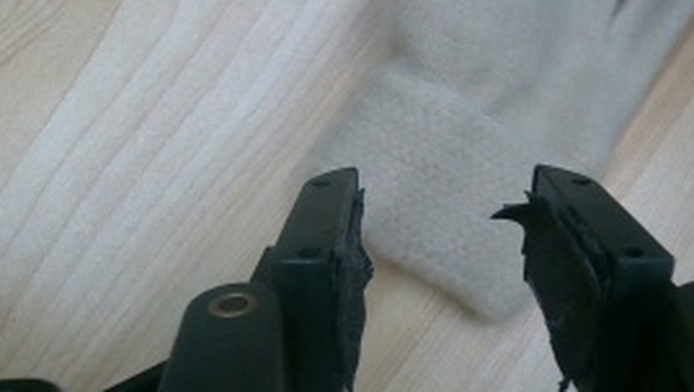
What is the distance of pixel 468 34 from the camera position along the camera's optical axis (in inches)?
6.19

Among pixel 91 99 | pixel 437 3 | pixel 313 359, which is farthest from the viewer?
pixel 91 99

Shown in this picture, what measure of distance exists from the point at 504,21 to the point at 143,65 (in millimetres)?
111

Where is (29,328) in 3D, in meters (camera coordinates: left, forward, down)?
(0.088, 0.164, 0.037)

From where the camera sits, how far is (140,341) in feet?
0.54

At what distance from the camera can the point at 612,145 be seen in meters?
0.17

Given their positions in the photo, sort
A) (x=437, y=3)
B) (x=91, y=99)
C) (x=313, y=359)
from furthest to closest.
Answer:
(x=91, y=99) > (x=437, y=3) > (x=313, y=359)

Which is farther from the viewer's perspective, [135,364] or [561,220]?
[135,364]

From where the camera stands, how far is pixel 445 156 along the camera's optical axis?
0.16 m

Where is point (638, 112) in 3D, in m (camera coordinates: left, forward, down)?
(-0.098, 0.181, -0.028)

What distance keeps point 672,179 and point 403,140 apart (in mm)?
96

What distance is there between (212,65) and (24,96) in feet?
0.18

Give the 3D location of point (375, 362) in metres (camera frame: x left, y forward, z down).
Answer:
(-0.009, 0.164, 0.049)

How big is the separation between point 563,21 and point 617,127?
3.8 cm

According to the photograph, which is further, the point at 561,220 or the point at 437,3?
the point at 437,3

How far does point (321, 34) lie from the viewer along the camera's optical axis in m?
0.19

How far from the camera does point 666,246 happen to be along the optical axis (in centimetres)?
17.3

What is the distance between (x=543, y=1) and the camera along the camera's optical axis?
16.3cm

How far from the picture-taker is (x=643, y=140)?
18.1 centimetres

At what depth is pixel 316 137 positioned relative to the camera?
0.18m

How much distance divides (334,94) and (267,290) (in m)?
0.11
